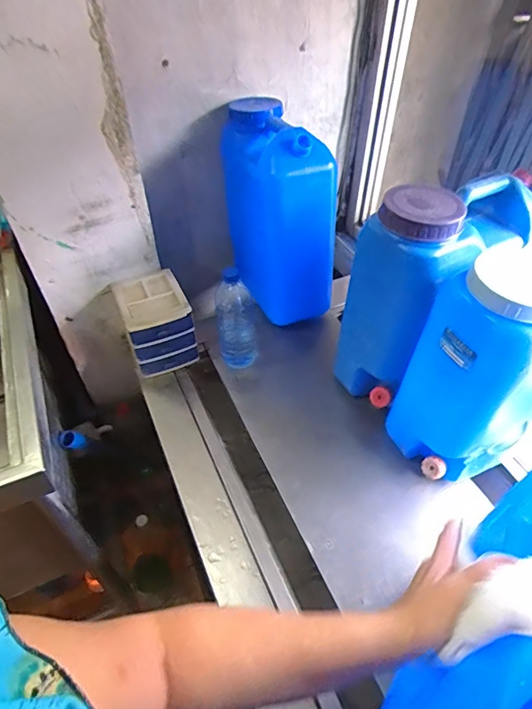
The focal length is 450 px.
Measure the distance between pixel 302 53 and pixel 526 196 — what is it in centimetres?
63.7

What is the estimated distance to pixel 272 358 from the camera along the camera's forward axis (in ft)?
3.479

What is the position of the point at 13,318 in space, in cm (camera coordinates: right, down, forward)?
(-56.2, -8.1, 100.5)

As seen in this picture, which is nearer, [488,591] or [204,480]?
[488,591]

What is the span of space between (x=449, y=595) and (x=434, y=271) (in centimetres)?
45.8

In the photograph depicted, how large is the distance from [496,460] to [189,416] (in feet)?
1.965

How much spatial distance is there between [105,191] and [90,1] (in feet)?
1.046

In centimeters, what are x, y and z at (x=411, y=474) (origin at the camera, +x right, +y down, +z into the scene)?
(27.6, 22.7, 85.4)

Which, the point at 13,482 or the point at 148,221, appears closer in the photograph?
the point at 13,482

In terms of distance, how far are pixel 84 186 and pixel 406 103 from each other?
3.020 feet

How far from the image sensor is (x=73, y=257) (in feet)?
3.100

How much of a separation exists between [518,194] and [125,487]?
1.198 meters

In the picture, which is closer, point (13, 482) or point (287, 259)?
point (13, 482)

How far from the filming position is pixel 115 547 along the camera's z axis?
1.303m

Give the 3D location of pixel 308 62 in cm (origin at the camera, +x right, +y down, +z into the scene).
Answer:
(10.1, -70.1, 107.9)

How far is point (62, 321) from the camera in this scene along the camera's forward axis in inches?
40.66

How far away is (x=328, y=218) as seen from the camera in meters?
0.971

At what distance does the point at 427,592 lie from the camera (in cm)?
39.6

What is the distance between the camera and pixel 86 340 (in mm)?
1090

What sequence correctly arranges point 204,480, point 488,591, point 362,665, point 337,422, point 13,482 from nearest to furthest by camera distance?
point 488,591 < point 362,665 < point 13,482 < point 204,480 < point 337,422

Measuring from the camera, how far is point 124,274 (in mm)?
1019

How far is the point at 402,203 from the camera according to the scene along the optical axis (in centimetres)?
66.9

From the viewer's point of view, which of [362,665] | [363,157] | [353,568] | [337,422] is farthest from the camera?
[363,157]
